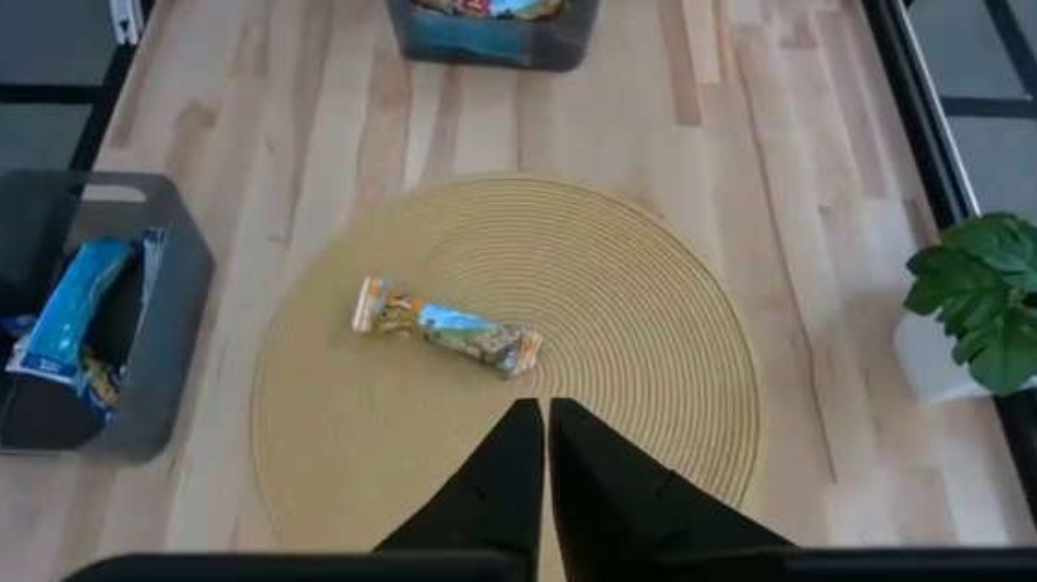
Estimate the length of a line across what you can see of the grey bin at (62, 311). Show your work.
True size ≈ 19.6 cm
Edge pixels: (55, 451), (70, 174)
Apparent size = √((70 − 55)² + (451 − 174)²) = 277 px
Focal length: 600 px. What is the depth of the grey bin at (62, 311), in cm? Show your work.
Depth = focal length × true size / apparent size = 600 × 19.6 / 277 = 42.5 cm
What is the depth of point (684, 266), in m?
0.476
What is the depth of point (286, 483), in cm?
40.6
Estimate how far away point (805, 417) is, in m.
0.427
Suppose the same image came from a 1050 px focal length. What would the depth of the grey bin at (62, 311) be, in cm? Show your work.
Depth = focal length × true size / apparent size = 1050 × 19.6 / 277 = 74.3 cm
